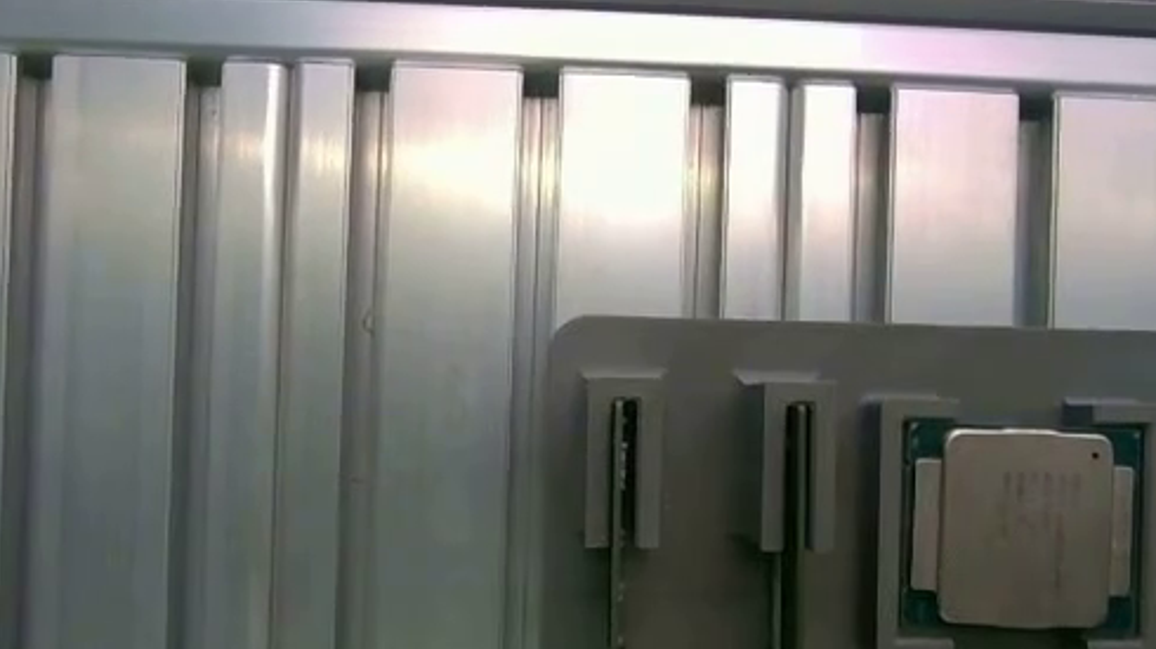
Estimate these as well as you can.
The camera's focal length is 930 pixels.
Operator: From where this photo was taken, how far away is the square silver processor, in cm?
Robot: 20.1 cm
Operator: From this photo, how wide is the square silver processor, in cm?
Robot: 3.7 cm
